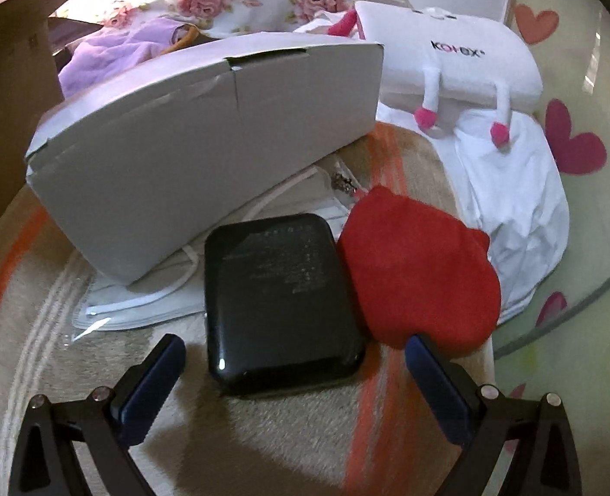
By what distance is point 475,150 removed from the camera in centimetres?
37.1

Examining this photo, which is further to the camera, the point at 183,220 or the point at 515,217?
the point at 515,217

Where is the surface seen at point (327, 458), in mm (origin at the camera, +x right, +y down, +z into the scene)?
(10, 86, 85)

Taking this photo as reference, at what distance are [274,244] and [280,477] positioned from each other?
0.344 ft

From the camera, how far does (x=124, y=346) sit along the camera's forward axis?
106 mm

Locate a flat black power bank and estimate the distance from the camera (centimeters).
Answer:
[280, 301], 10.8 centimeters

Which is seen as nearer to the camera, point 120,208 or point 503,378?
point 120,208

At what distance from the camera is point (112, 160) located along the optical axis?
8.1 centimetres

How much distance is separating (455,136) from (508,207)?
0.16 m

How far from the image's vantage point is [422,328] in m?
0.11

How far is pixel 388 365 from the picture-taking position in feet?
0.36

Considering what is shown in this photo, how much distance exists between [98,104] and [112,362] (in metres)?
0.12

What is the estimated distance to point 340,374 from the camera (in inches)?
3.78

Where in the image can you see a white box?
(206,153)

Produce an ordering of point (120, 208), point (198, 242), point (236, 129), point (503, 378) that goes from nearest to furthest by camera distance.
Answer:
point (120, 208)
point (236, 129)
point (198, 242)
point (503, 378)

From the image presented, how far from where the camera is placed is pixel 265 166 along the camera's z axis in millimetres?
153

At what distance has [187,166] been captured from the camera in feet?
0.37

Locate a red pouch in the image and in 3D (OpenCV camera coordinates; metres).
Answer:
(418, 266), at (0.059, 0.009, 0.129)

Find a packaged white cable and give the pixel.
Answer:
[167, 292]

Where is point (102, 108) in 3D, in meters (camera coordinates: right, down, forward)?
(-0.073, -0.052, 0.066)

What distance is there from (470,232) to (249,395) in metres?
0.15
